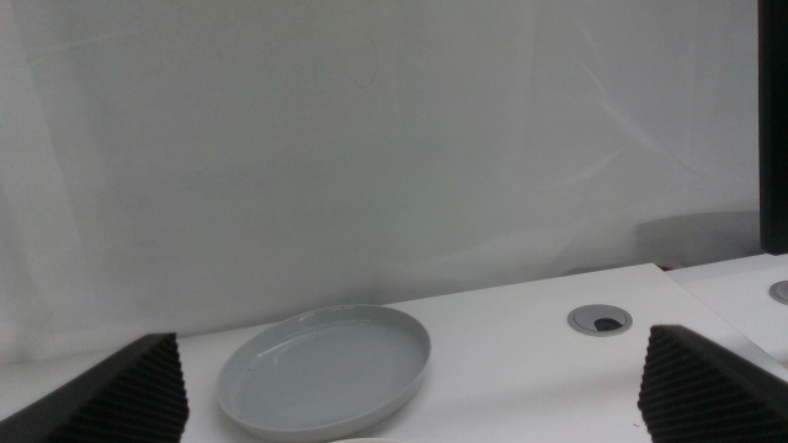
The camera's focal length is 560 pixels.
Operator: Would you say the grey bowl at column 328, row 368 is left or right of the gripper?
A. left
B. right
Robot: A
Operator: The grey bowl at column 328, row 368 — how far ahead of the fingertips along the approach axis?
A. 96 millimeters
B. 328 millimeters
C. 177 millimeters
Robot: B
